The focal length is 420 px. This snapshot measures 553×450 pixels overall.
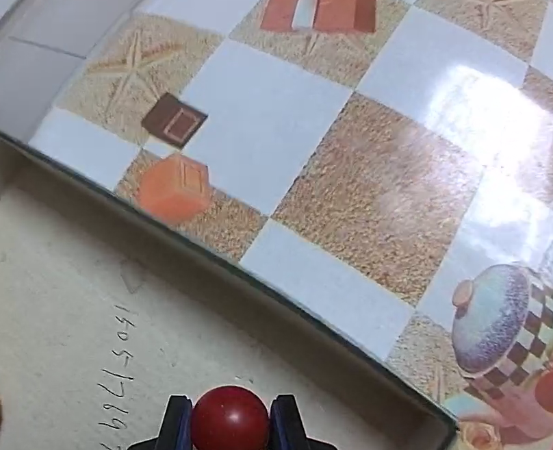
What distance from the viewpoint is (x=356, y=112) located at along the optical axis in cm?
16.6

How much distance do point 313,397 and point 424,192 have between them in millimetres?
84

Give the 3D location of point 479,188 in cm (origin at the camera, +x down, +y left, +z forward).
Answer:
(-1.7, -7.8, 15.0)

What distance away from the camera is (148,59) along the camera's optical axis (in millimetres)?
184

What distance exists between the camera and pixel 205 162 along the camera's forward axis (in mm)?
166

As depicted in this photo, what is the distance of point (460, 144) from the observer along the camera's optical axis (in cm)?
15.6

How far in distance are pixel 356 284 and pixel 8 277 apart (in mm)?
145

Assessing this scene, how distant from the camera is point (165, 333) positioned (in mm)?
140

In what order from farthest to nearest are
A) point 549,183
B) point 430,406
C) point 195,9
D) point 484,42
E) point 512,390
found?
point 195,9, point 484,42, point 549,183, point 512,390, point 430,406

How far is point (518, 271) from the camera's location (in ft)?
0.45

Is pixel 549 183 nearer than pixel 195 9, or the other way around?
pixel 549 183

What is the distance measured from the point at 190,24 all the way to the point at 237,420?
0.580 ft

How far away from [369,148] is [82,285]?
12.3 cm

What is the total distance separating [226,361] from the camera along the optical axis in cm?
13.6

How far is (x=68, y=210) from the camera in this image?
0.526ft

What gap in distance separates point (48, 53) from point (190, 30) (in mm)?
1097

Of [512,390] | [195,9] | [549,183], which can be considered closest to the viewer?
[512,390]

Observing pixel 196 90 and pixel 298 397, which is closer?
pixel 298 397

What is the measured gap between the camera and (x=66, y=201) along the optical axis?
0.16m

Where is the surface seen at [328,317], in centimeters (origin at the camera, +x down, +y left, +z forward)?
(3.1, -1.8, 14.3)

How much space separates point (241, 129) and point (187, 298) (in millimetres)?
71

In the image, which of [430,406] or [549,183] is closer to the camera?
[430,406]

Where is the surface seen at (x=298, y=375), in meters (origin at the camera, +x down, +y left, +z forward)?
(0.049, -0.008, 0.132)
